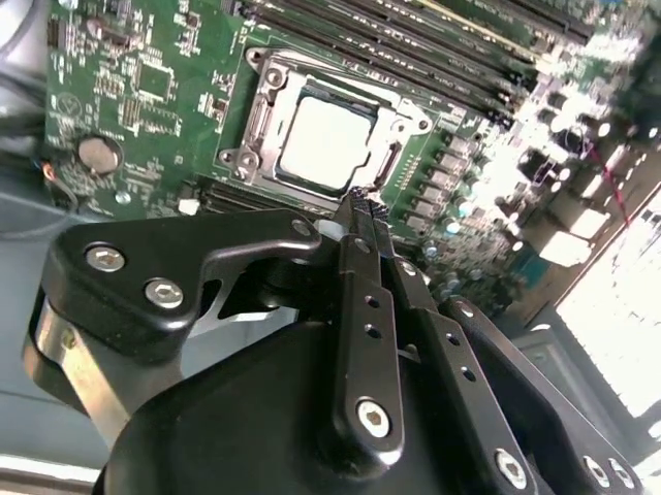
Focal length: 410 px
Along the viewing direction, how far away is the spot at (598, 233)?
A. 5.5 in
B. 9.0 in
B.
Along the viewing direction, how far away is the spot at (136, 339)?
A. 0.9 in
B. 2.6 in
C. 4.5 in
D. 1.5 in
B.
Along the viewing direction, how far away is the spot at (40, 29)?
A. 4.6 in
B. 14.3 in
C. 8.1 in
C.
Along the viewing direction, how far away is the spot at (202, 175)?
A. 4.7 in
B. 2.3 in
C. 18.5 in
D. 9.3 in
D.
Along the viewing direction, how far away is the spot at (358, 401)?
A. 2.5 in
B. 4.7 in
A.
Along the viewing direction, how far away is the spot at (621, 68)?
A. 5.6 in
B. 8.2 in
B.
